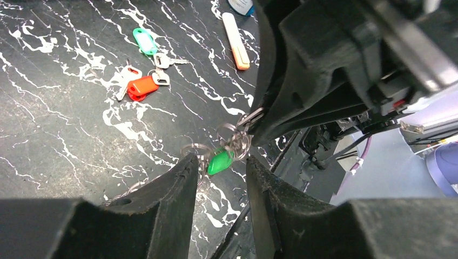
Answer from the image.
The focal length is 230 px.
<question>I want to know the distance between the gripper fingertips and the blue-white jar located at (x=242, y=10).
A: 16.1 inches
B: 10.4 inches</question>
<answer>A</answer>
